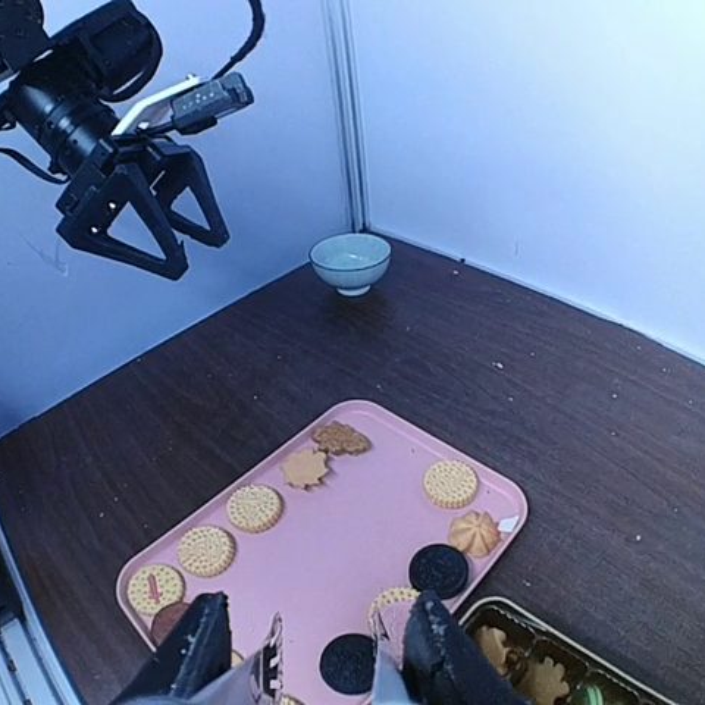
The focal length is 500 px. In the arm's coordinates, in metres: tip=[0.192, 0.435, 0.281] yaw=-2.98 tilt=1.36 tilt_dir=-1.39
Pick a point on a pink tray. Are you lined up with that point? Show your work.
Pink tray: at (348, 535)
Where the gripper would land if it went straight down: below the image
Offset right in the image: about -0.002 m
Offset up in the image: about 0.185 m
Image right, in the arm's axes = (cos(yaw), sin(yaw)) = (cos(-2.98), sin(-2.98)) = (-0.987, -0.161)
Image up, in the arm's axes = (-sin(yaw), cos(yaw)) = (0.161, -0.987)
Move = offset right * image right + offset up * image up = -0.002 * (-0.987, -0.161) + 0.185 * (0.161, -0.987) = (0.032, -0.182) m
Target = tip + move = (0.192, 0.435) + (0.032, -0.182) = (0.224, 0.253) m
Length of the move = sqrt(0.032^2 + (-0.182)^2) = 0.185 m
Lined up (within 0.02 m)? 0.185 >= 0.02, so no
